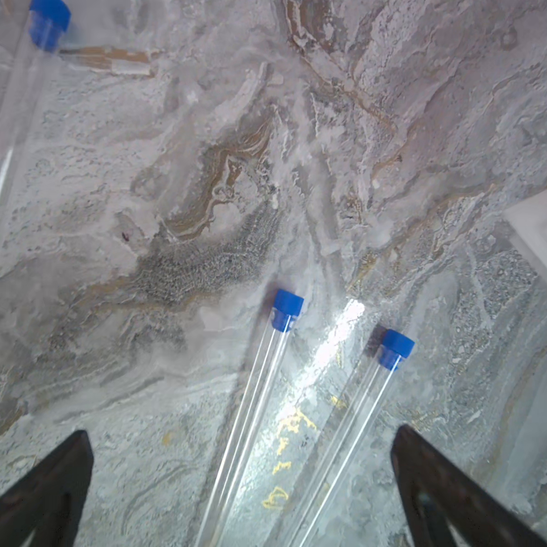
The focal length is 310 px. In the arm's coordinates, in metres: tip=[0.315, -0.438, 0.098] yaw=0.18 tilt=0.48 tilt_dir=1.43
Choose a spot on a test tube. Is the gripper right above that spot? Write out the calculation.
Test tube: at (288, 302)
Going straight down, the gripper lands at: (221, 361)
Gap right in the picture ≈ 0.035 m
Gap up in the picture ≈ 0.032 m
Picture right, in the arm's axes = (cos(yaw), sin(yaw)) = (cos(0.18), sin(0.18)) = (0.984, 0.179)
Picture up, in the arm's axes = (-sin(yaw), cos(yaw)) = (-0.179, 0.984)
Move = gap right × picture right + gap up × picture up = 0.035 × (0.984, 0.179) + 0.032 × (-0.179, 0.984) = (0.029, 0.038) m
Target = tip + move = (0.315, -0.438) + (0.029, 0.038) = (0.344, -0.400) m
Distance to move = √(0.029² + 0.038²) = 0.048 m
Lined up (within 0.02 m)? 0.048 ≥ 0.02, so no
